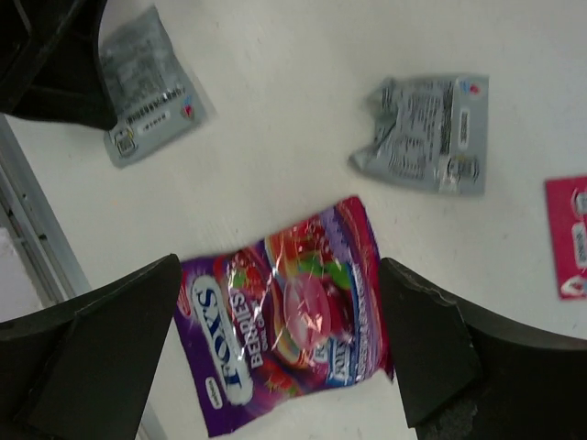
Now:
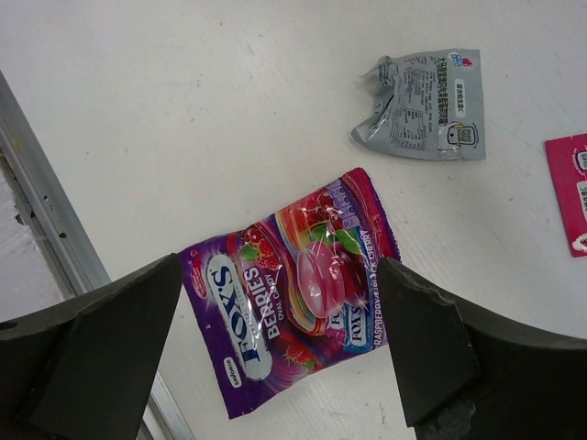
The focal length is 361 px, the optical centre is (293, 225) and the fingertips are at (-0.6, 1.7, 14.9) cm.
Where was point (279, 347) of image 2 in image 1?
[261, 376]
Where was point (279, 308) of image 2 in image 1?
[263, 337]
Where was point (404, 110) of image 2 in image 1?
[405, 139]
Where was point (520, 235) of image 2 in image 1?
[511, 273]
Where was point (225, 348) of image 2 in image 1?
[207, 368]
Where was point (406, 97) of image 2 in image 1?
[409, 125]
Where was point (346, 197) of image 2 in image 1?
[338, 227]
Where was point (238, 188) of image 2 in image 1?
[229, 206]
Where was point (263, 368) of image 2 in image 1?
[244, 393]
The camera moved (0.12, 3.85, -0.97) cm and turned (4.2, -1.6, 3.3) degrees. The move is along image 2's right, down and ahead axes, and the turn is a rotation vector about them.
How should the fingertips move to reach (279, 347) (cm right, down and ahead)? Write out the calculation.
Same point in image 1: (261, 376)
Lens distortion: small
Corrected for the turn = (261, 376) rotated by (-4.2, 1.6, -3.3) degrees = (280, 409)
Parallax in y = 409 - 347 = 62 px
Pixels from centre = 409 - 225 = 184 px
Depth = (focal length × move down - pixels from centre × move ahead) / parallax = (361 × 3.85 - 184 × (-0.97)) / 62 = (1389.85 - (-178.48)) / 62 = 1568.33 / 62 = 25.3 cm
Right of the camera = (x - centre x) × depth / focal length = (279 - 293) × 25.3 / 361 = -1.0 cm
Down from the camera = (y - centre y) × depth / focal length = (347 - 225) × 25.3 / 361 = 8.6 cm
Offset = (right, down, depth) - fingertips = (-1.0, 8.6, 25.3) - (-0.6, 1.7, 14.9) = (-0.4, 6.9, 10.4) cm
Is that point where the fingertips would close? no
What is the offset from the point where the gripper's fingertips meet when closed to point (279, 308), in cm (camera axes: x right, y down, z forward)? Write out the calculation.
Same point in image 1: (263, 337)
Lens distortion: small
Corrected for the turn = (263, 337) rotated by (-4.2, 1.6, -3.3) degrees = (280, 368)
Parallax in y = 368 - 308 = 60 px
Pixels from centre = 368 - 225 = 143 px
Depth = (focal length × move down - pixels from centre × move ahead) / parallax = (361 × 3.85 - 143 × (-0.97)) / 60 = (1389.85 - (-138.71)) / 60 = 1528.56 / 60 = 25.5 cm
Right of the camera = (x - centre x) × depth / focal length = (279 - 293) × 25.5 / 361 = -1.0 cm
Down from the camera = (y - centre y) × depth / focal length = (308 - 225) × 25.5 / 361 = 5.9 cm
Offset = (right, down, depth) - fingertips = (-1.0, 5.9, 25.5) - (-0.6, 1.7, 14.9) = (-0.4, 4.2, 10.6) cm
Is that point where the fingertips would close? no
